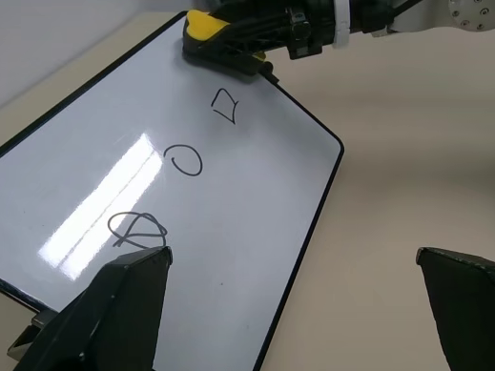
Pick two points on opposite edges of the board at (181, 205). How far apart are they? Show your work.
Physical span ~ 19.3 cm
Edge pixels: (36, 121), (296, 272)
Apparent span = sqrt((296 - 36)**2 + (272 - 121)**2) = 301 px
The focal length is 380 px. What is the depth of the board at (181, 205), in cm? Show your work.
Depth = focal length * physical span / apparent span = 380 * 19.3 / 301 = 24.4 cm
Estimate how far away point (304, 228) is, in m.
0.297
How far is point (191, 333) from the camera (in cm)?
21.9
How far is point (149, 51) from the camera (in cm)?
28.0
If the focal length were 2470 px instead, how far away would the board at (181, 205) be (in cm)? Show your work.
Depth = focal length * physical span / apparent span = 2470 * 19.3 / 301 = 158.4 cm
